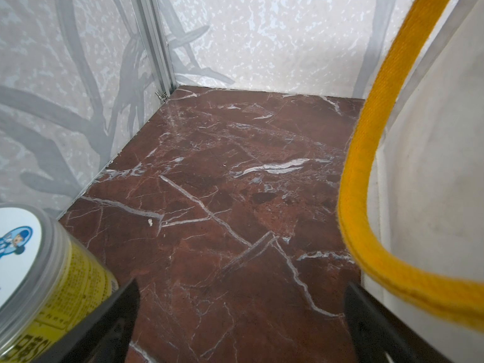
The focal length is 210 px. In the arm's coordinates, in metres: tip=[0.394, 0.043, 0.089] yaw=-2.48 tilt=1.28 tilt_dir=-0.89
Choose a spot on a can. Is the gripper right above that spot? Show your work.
Can: pixel (5, 266)
Where the gripper would land: (245, 337)
Gap right in the image ≈ -0.115 m
Gap up in the image ≈ 0.011 m
Image right, in the arm's axes = (cos(yaw), sin(yaw)) = (cos(-2.48), sin(-2.48)) = (-0.789, -0.614)
Image up, in the arm's axes = (-sin(yaw), cos(yaw)) = (0.614, -0.789)
Move = gap right × image right + gap up × image up = -0.115 × (-0.789, -0.614) + 0.011 × (0.614, -0.789) = (0.097, 0.062) m
Target = tip + move = (0.394, 0.043) + (0.097, 0.062) = (0.491, 0.105) m
Length of the move = √(0.097² + 0.062²) = 0.115 m
Lined up (within 0.02 m)? 0.115 ≥ 0.02, so no
